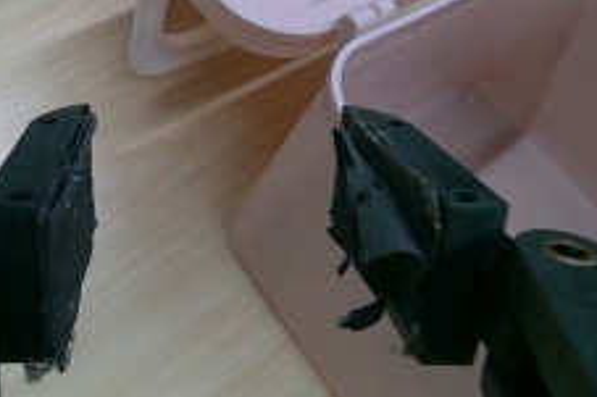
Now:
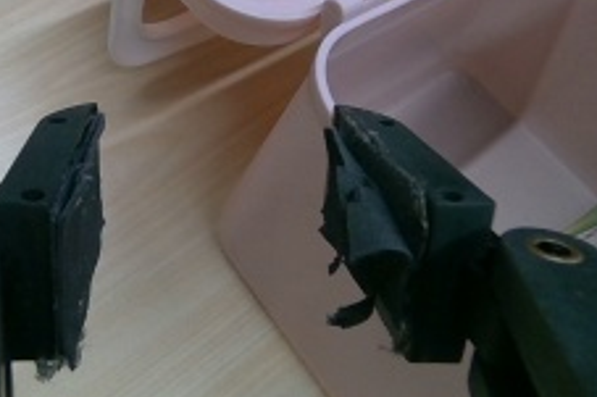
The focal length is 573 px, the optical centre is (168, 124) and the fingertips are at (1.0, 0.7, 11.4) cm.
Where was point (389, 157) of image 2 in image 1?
[400, 158]
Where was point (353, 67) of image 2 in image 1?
[367, 78]
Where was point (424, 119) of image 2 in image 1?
[434, 128]
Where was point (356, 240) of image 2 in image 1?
[367, 242]
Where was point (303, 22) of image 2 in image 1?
[318, 36]
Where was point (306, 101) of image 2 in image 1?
[321, 108]
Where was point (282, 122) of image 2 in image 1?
[297, 129]
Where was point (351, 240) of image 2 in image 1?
[362, 242]
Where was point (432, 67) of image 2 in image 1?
[441, 81]
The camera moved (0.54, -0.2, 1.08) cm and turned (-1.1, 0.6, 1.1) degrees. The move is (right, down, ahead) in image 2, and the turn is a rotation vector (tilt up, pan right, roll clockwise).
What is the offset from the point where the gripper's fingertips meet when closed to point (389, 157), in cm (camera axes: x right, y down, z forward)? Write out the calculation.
Same point in image 1: (400, 158)
Lens distortion: small
Corrected for the turn = (400, 158) rotated by (1.1, -0.6, -1.1) degrees = (393, 142)
Shift in y = 142 − 157 = -15 px
Pixels from centre = 142 − 124 = 18 px
Depth = (focal length × move down − pixels from centre × move ahead) / shift = (573 × (-0.2) − 18 × 1.08) / (-15) = (-114.6 − 19.44) / (-15) = -134.04 / (-15) = 8.9 cm
Right of the camera = (x − centre x) × depth / focal length = (389 − 168) × 8.9 / 573 = 3.4 cm
Down from the camera = (y − centre y) × depth / focal length = (157 − 124) × 8.9 / 573 = 0.5 cm
From the fingertips = (right, down, depth) − fingertips = (3.4, 0.5, 8.9) − (1.0, 0.7, 11.4) = (2.4, -0.2, -2.5) cm
Between the fingers? maybe
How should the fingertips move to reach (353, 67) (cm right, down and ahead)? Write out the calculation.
Same point in image 1: (367, 78)
Lens distortion: small
Corrected for the turn = (367, 78) rotated by (1.1, -0.6, -1.1) degrees = (360, 63)
Shift in x = 360 − 353 = 7 px, too small to triangulate
Estimated depth ≈ 22.0 cm
Right of the camera = (x − centre x) × depth / focal length = (353 − 168) × 22.0 / 573 = 7.1 cm
Down from the camera = (y − centre y) × depth / focal length = (67 − 124) × 22.0 / 573 = -2.2 cm
From the fingertips = (right, down, depth) − fingertips = (7.1, -2.2, 22.0) − (1.0, 0.7, 11.4) = (6.1, -2.9, 10.6) cm
Between the fingers? no
